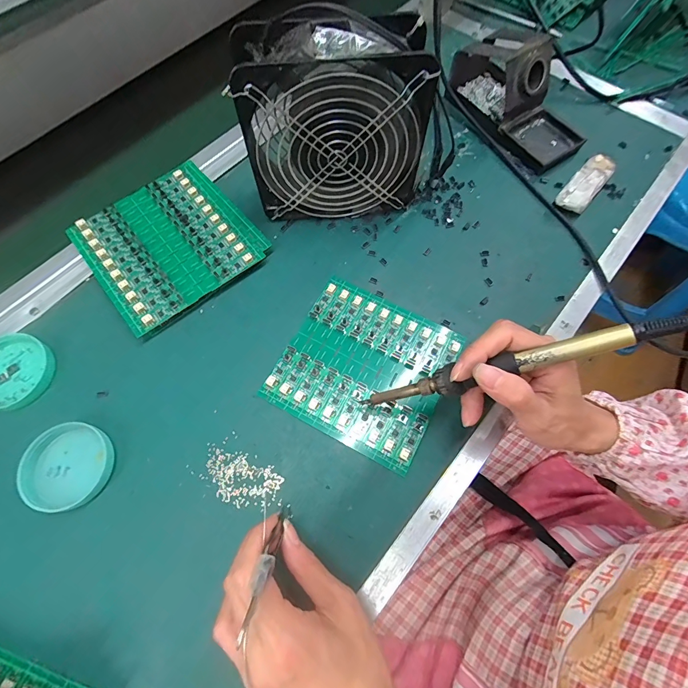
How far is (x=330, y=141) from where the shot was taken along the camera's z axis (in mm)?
299

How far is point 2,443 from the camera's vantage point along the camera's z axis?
11.60 inches

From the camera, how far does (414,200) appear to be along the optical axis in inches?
15.38

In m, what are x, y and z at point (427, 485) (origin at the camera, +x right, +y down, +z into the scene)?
(0.065, 0.111, 0.286)

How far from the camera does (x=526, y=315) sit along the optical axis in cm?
34.2

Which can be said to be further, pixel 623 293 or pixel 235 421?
pixel 623 293

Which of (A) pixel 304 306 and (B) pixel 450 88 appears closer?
(A) pixel 304 306

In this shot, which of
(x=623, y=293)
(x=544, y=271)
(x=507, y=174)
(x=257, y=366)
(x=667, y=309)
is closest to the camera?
(x=257, y=366)

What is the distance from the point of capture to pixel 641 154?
0.415m

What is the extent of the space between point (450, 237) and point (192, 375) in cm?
28.3

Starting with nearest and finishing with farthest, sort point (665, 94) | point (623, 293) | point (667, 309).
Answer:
point (665, 94) → point (667, 309) → point (623, 293)

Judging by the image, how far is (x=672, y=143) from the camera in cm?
42.0

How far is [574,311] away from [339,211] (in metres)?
0.245

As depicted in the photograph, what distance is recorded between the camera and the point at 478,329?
0.338 meters

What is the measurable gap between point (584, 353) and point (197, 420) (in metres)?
0.286

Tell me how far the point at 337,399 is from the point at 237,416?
0.279ft

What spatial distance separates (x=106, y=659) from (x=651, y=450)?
1.341 feet

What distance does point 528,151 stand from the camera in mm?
401

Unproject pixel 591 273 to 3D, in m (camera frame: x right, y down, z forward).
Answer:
(0.239, -0.068, 0.353)

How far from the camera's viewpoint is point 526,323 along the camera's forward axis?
34.2 cm

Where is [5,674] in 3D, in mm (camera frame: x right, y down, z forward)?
(-224, 219, 241)

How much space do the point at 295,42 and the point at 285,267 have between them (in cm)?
17.2

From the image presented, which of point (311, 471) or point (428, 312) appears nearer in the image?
point (311, 471)
